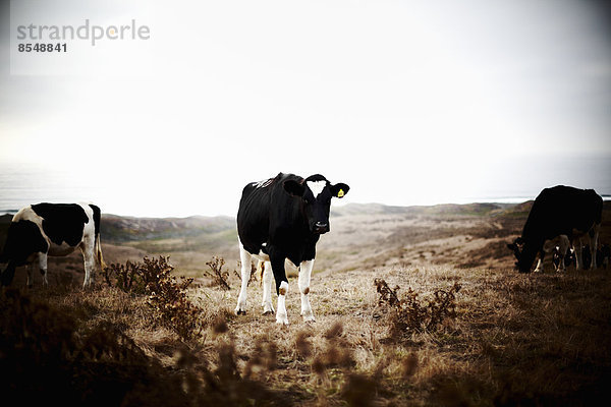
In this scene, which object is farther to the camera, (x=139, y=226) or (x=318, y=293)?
(x=139, y=226)

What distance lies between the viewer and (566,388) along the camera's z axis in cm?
406

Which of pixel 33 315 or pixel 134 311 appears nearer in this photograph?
pixel 33 315

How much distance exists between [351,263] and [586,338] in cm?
2478

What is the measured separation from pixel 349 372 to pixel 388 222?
4765 cm

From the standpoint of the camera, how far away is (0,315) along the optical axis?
5.01 metres

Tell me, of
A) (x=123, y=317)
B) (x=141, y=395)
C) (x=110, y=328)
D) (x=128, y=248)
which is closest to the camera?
(x=141, y=395)

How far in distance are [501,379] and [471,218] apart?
5014 centimetres

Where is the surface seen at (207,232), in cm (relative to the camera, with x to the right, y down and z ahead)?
(-1605, 474, 5925)

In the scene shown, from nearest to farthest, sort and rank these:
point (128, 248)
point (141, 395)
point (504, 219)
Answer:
point (141, 395) < point (128, 248) < point (504, 219)

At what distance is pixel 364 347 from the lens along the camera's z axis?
5.42 m

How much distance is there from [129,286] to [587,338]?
10.8 meters

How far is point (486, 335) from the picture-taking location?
602 centimetres

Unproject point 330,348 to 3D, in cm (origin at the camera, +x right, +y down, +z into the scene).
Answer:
(36, 209, 523)

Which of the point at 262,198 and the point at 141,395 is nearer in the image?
the point at 141,395

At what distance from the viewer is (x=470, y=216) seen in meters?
53.7

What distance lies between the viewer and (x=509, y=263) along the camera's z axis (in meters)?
19.4

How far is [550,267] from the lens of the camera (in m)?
17.2

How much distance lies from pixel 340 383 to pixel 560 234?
40.3 ft

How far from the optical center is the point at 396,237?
129ft

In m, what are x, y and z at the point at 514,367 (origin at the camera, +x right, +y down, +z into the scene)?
(2.68, 2.11, 4.65)

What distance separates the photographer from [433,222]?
48.8 metres

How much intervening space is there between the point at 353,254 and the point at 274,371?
3045 centimetres
